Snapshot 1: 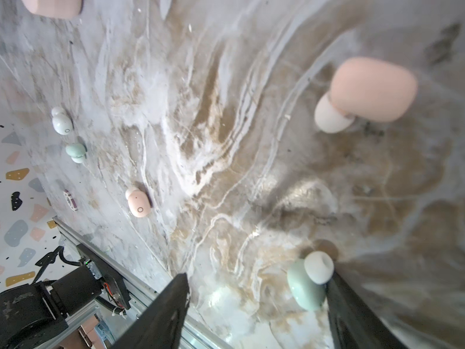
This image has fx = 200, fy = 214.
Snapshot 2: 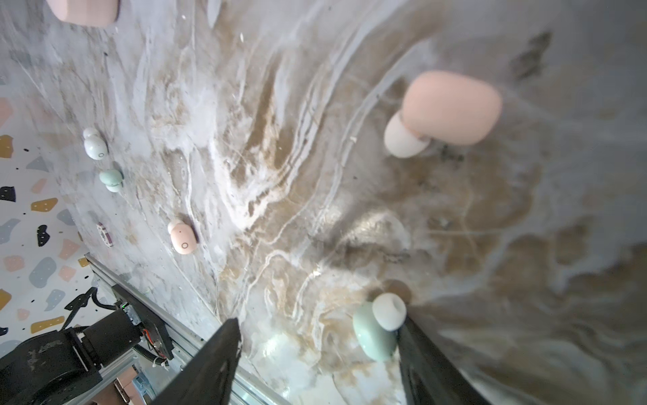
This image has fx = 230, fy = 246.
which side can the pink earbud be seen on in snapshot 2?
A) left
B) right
B)
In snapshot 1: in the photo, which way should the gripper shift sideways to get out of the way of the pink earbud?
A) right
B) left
B)
